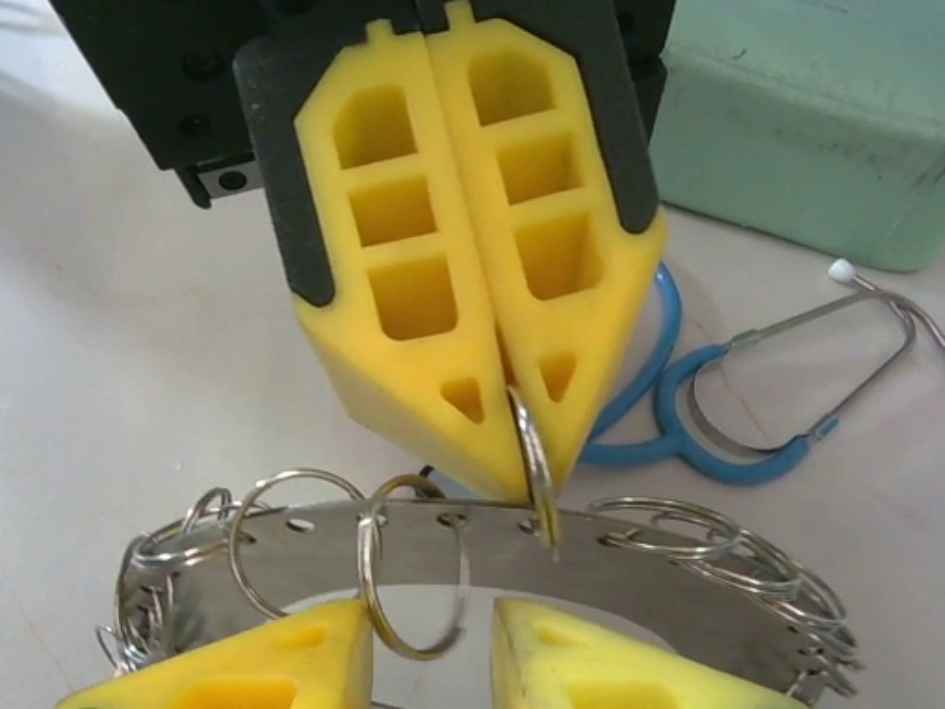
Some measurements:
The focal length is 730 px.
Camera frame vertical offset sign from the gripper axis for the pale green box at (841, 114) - Up.
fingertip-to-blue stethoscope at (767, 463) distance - 26.3 cm.
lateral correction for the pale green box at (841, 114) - Right.
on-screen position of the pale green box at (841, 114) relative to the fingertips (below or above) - Above.
